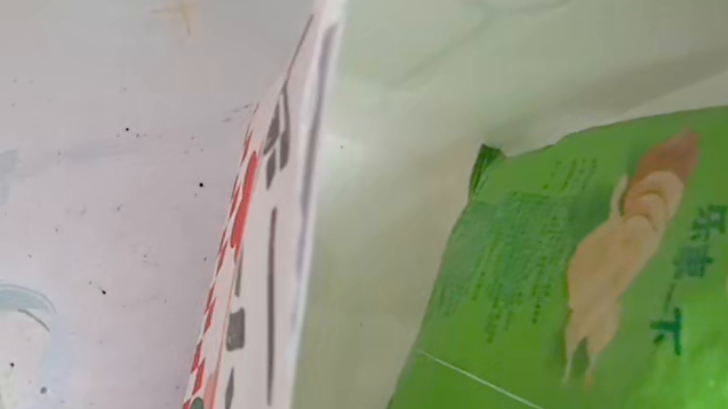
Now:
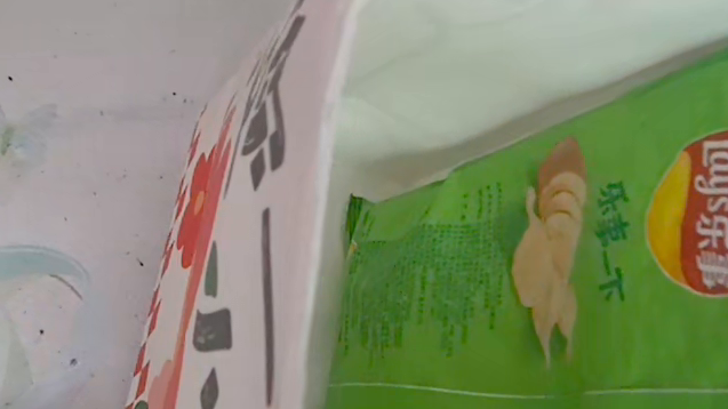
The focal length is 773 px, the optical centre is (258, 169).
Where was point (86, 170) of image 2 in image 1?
[47, 209]
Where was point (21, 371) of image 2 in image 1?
out of view
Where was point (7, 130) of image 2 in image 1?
out of view
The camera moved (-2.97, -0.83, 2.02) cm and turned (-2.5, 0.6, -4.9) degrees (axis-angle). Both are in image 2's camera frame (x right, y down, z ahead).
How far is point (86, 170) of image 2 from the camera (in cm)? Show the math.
In image 1: (47, 209)
Lens distortion: small
Without the rotation = (47, 209) rotated by (2.5, -0.6, 4.9) degrees = (37, 157)
Disparity in x = 37 - 86 = -49 px
Pixels from centre = 37 - 258 = -221 px
Depth = (focal length * move right - pixels from centre * move ahead) / disparity = (773 * (-2.97) - (-221) * 2.02) / (-49) = (-2295.81 - (-446.42)) / (-49) = -1849.39 / (-49) = 37.7 cm
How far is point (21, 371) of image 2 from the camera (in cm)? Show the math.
In image 1: out of view, so can't triangulate
Estimated depth ~ 34.2 cm
